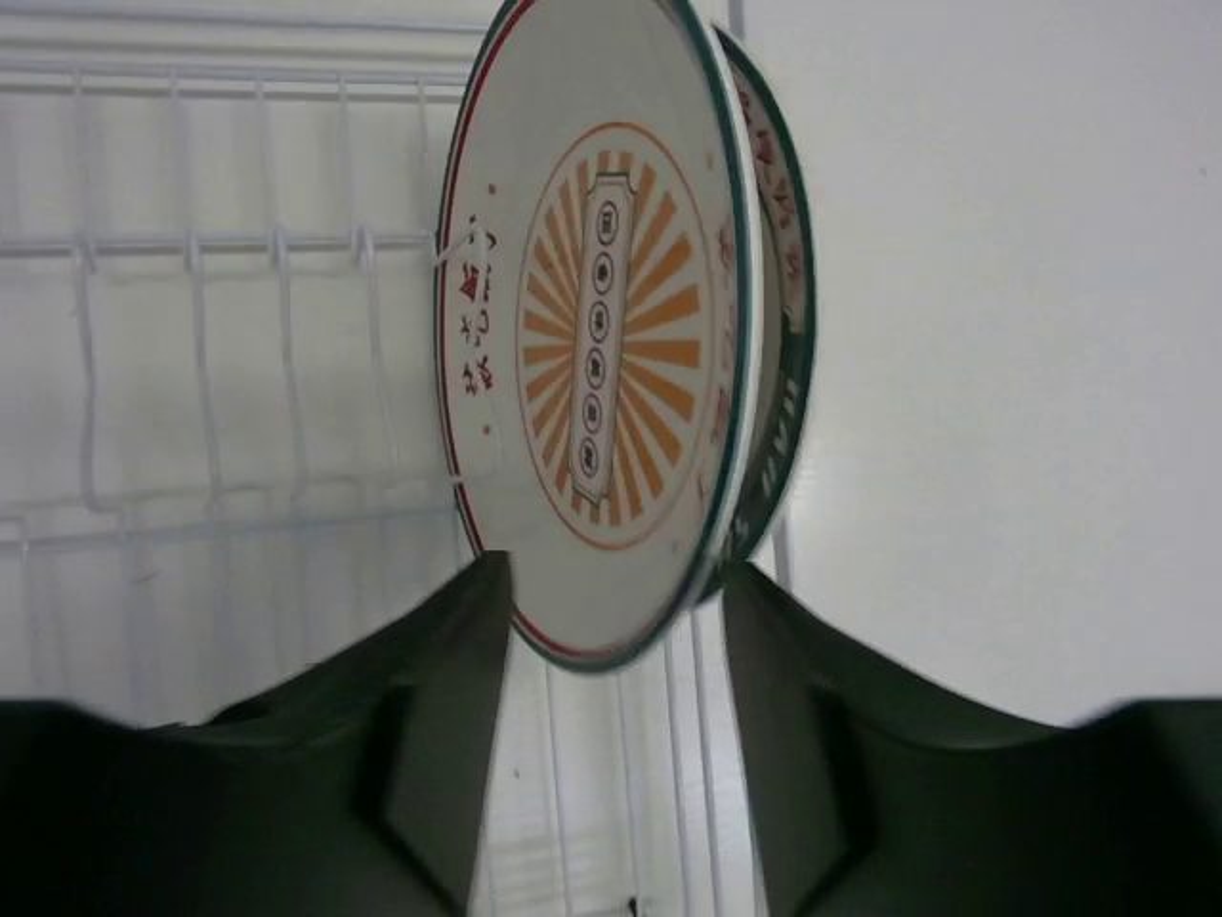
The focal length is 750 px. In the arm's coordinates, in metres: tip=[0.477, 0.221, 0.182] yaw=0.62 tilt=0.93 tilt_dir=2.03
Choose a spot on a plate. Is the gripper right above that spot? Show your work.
Plate: pixel (600, 344)
Where the gripper would land: (559, 554)
Error right in the picture: about 0.008 m
Error up in the picture: about 0.059 m
Picture right, in the arm's axes = (cos(yaw), sin(yaw)) = (cos(0.62), sin(0.62)) = (0.814, 0.581)
Picture up, in the arm's axes = (-sin(yaw), cos(yaw)) = (-0.581, 0.814)
Move = error right * picture right + error up * picture up = 0.008 * (0.814, 0.581) + 0.059 * (-0.581, 0.814) = (-0.028, 0.053) m
Goal = tip + move = (0.477, 0.221) + (-0.028, 0.053) = (0.449, 0.274) m
Length of the move = sqrt((-0.028)^2 + 0.053^2) = 0.060 m
Lined up (within 0.02 m)? 0.060 >= 0.02, so no
